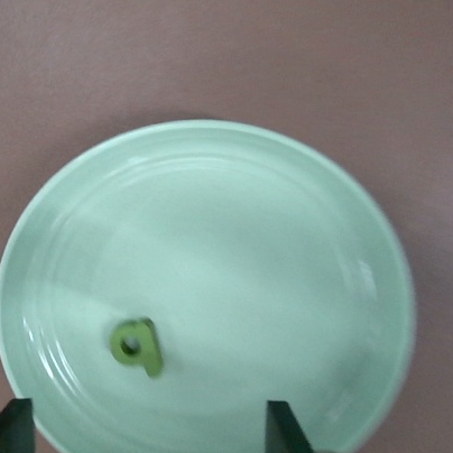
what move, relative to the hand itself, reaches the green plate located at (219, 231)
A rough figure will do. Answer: 0.03 metres to the right; 0.07 metres up; 0.06 metres forward
